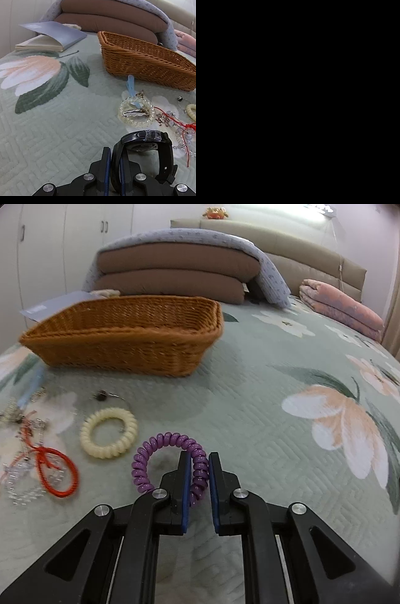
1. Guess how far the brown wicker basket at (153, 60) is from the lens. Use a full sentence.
The depth at the brown wicker basket at (153, 60) is 0.209 m.
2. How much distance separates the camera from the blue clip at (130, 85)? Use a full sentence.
The depth of the blue clip at (130, 85) is 0.223 m.
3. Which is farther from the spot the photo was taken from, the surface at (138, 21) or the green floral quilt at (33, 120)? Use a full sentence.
When the surface at (138, 21) and the green floral quilt at (33, 120) are compared by camera distance, the farther is the surface at (138, 21).
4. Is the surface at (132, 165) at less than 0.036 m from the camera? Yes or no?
No.
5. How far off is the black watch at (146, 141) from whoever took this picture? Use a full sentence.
The black watch at (146, 141) is at a depth of 0.099 m.
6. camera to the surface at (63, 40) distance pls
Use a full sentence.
In this image, the depth of the surface at (63, 40) is roughly 0.356 m.
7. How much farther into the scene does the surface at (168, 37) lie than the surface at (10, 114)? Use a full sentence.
Behind the surface at (10, 114), at a greater camera distance, sits the surface at (168, 37), by 0.564 m.
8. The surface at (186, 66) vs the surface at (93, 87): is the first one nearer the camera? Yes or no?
No.
